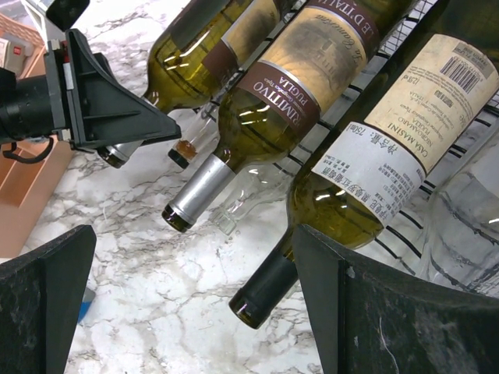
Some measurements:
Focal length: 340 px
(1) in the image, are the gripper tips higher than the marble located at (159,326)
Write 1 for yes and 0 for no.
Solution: 1
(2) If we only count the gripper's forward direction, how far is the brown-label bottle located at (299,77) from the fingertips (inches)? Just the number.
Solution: 5.7
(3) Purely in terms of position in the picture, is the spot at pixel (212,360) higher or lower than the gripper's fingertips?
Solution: lower
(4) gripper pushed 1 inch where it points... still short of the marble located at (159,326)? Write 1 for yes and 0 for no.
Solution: 1
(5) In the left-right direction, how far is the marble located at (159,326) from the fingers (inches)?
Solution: 2.1 to the left
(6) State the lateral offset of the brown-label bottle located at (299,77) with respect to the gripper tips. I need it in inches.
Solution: 3.0 to the right
